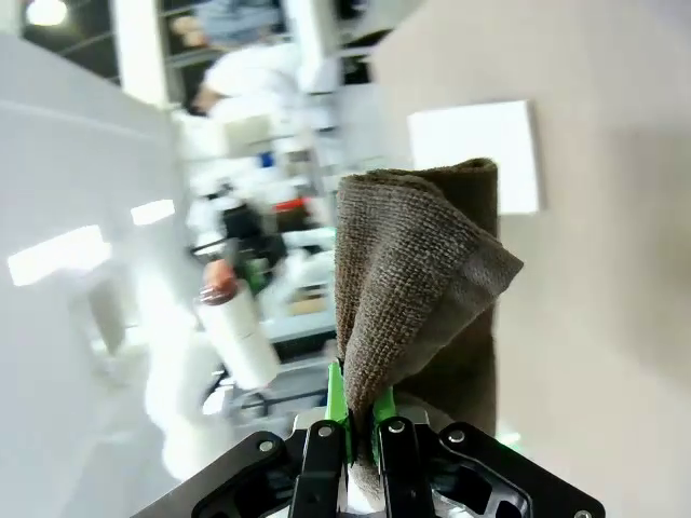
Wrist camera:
Prompt: Compare the depth of the table at <605, 270> and the folded cloth at <416, 282>; which is closer to the camera?
Response: The folded cloth.

Prompt: Distance of the stand at <502, 130> from the lens? A rough figure will do. Spell it out.
Response: Thirty-three centimetres.

Prompt: Distance of the roller at <238, 335> from the lens? A rough figure will do. Spell it out.
Response: Thirty-three centimetres.

Prompt: How far off is the spot at pixel <137, 461> from whoever took this picture? A rough figure will do. Spell it out.
Response: Two hundred thirty-three centimetres.

Prompt: How far apart, point to point, are the table at <605, 270> and the stand at <502, 130>? A rough figure will do. Spell it out.
Response: Sixteen centimetres.

